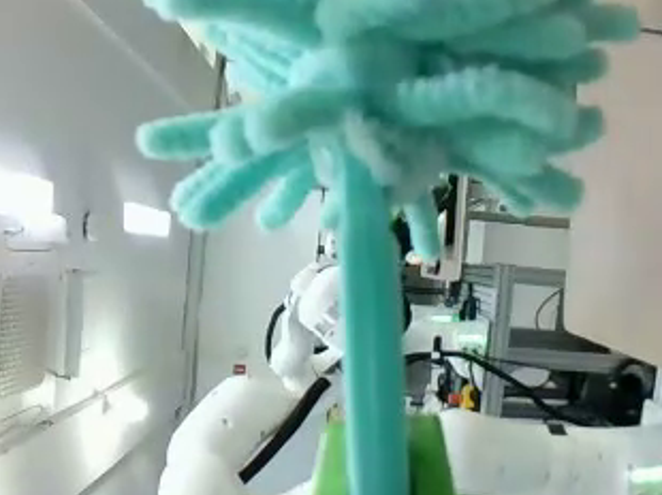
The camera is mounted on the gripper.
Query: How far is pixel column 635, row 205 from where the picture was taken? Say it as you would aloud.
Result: ninety-one centimetres
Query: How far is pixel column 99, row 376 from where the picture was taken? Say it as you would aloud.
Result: four hundred seven centimetres
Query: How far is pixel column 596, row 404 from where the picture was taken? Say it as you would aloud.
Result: two hundred thirty-four centimetres
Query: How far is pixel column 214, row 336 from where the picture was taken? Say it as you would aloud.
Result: six hundred twenty-six centimetres
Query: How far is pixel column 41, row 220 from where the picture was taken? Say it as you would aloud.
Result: three hundred nineteen centimetres
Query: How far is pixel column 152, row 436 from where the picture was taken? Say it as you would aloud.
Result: five hundred nineteen centimetres
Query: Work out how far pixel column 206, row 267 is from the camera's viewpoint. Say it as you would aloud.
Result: six hundred seventeen centimetres
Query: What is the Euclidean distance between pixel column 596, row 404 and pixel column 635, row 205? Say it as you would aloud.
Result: one hundred sixty centimetres
